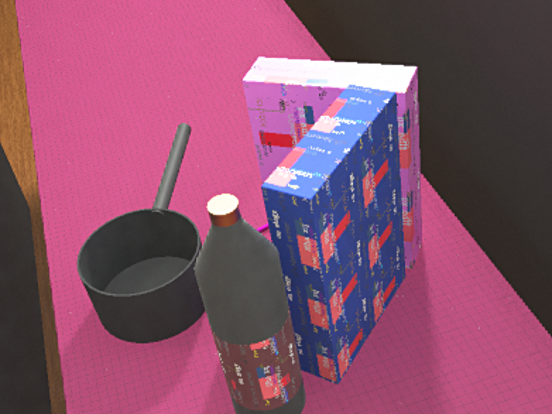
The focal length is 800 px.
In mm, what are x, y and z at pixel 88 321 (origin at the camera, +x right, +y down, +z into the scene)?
(-263, 160, 1102)

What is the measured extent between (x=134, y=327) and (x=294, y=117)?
0.34m

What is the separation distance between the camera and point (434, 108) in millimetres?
1640

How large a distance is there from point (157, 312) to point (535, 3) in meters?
0.68

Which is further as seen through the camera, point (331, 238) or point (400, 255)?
point (400, 255)

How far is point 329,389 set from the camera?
3.157ft

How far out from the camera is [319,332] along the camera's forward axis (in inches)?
36.01

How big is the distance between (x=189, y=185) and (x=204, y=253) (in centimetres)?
52.6

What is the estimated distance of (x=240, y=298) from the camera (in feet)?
2.57

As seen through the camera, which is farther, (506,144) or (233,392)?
(506,144)

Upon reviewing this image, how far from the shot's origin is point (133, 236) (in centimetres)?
114.5

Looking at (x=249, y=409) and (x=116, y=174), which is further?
(x=116, y=174)

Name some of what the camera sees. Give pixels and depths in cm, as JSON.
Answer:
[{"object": "pot", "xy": [146, 264], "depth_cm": 116.8}, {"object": "bottle", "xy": [250, 318], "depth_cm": 80.4}, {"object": "box", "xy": [339, 228], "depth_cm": 85.3}]

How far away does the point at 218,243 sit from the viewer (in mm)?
772

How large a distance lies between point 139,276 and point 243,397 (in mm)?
324

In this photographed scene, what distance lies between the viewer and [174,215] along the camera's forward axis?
3.649 feet

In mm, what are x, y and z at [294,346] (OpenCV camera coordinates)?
(20, 155, 885)

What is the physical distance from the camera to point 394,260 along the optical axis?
40.54 inches
